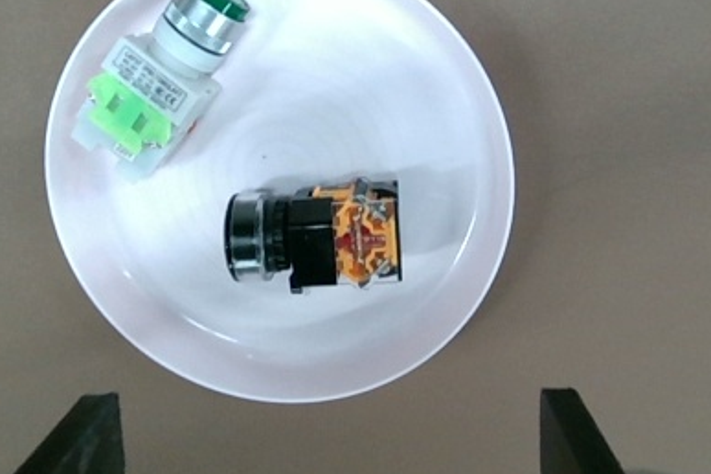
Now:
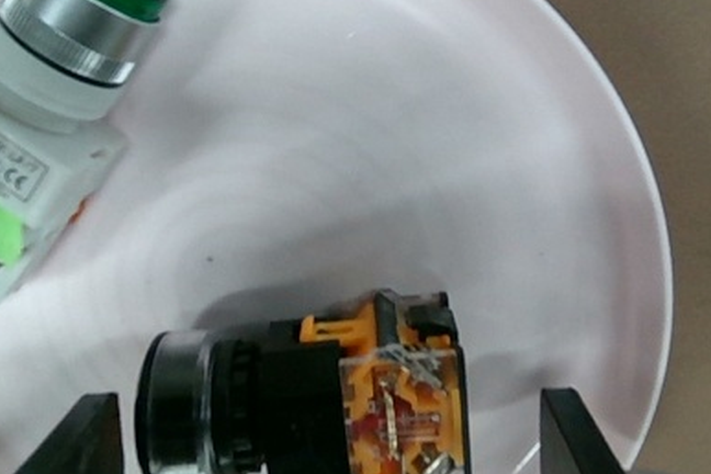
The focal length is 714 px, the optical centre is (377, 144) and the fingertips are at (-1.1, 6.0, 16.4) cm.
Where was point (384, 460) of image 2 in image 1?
[355, 261]
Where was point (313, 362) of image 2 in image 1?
[318, 205]
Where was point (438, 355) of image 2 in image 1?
[384, 202]
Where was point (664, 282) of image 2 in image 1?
[510, 166]
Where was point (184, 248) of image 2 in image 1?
[250, 150]
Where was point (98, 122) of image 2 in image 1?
[209, 74]
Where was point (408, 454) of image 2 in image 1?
[368, 258]
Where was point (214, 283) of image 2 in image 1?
[265, 171]
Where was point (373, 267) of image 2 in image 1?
[356, 164]
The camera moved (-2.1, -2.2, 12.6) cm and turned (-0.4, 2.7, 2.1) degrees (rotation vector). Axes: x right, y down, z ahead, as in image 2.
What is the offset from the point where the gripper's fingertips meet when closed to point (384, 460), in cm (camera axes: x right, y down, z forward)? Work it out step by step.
In image 1: (355, 261)
Lens distortion: small
Corrected for the turn = (355, 261) rotated by (0.4, -2.7, -2.1) degrees = (326, 258)
Parallax in y = 258 − 460 = -202 px
Pixels from centre = 258 − 144 = 114 px
Depth = (focal length × move down − pixels from centre × move ahead) / parallax = (714 × (-2.2) − 114 × 12.6) / (-202) = (-1570.8 − 1436.4) / (-202) = -3007.2 / (-202) = 14.9 cm
Right of the camera = (x − centre x) × depth / focal length = (384 − 377) × 14.9 / 714 = 0.1 cm
Down from the camera = (y − centre y) × depth / focal length = (460 − 144) × 14.9 / 714 = 6.6 cm
Offset = (right, down, depth) − fingertips = (0.1, 6.6, 14.9) − (-1.1, 6.0, 16.4) = (1.2, 0.6, -1.5) cm
Would closing now pinch that exact spot? yes
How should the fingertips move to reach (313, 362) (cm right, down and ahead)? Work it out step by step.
In image 1: (318, 205)
Lens distortion: small
Corrected for the turn = (318, 205) rotated by (0.4, -2.7, -2.1) degrees = (286, 203)
Parallax in y = 203 − 362 = -159 px
Pixels from centre = 203 − 144 = 59 px
Depth = (focal length × move down − pixels from centre × move ahead) / parallax = (714 × (-2.2) − 59 × 12.6) / (-159) = (-1570.8 − 743.4) / (-159) = -2314.2 / (-159) = 14.6 cm
Right of the camera = (x − centre x) × depth / focal length = (313 − 377) × 14.6 / 714 = -1.3 cm
Down from the camera = (y − centre y) × depth / focal length = (362 − 144) × 14.6 / 714 = 4.5 cm
Offset = (right, down, depth) − fingertips = (-1.3, 4.5, 14.6) − (-1.1, 6.0, 16.4) = (-0.2, -1.5, -1.8) cm
Would closing now pinch that exact spot? maybe
